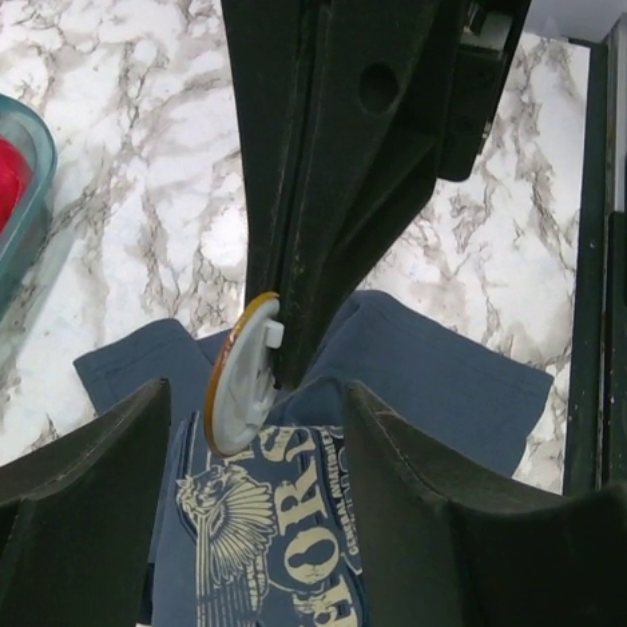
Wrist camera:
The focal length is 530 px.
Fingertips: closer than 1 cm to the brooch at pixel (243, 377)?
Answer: No
